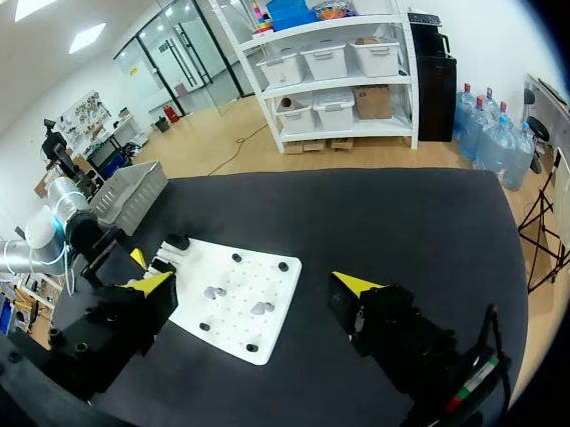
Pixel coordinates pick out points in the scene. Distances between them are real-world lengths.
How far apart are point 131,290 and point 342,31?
190.4 cm

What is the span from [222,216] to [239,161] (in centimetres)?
166.2

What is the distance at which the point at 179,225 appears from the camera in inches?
17.02

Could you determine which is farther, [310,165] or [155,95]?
[155,95]

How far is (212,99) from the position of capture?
3.17m

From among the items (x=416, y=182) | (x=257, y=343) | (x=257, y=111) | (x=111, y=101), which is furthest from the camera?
(x=111, y=101)

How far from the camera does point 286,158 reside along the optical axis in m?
1.77

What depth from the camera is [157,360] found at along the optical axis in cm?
23.8

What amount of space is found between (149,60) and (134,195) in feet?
14.83

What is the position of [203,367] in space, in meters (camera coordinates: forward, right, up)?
(0.226, -0.106, -0.222)

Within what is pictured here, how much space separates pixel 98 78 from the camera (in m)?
2.46

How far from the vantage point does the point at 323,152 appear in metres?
1.67

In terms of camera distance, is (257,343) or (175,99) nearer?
(257,343)

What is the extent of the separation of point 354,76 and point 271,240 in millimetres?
1314

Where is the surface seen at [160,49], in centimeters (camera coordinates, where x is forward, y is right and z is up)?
(267.0, -234.1, 324.2)

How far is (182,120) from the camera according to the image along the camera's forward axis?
3.61 meters

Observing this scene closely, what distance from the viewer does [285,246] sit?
324mm

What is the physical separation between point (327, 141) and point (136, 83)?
4613 mm

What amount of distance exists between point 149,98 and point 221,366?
17.217 feet

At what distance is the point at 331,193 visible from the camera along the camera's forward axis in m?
0.36

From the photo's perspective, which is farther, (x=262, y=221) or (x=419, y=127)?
(x=419, y=127)

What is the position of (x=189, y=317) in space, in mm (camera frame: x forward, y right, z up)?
(277, -143, -166)

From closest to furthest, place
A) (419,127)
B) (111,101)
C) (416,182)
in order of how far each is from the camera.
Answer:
(416,182) → (419,127) → (111,101)
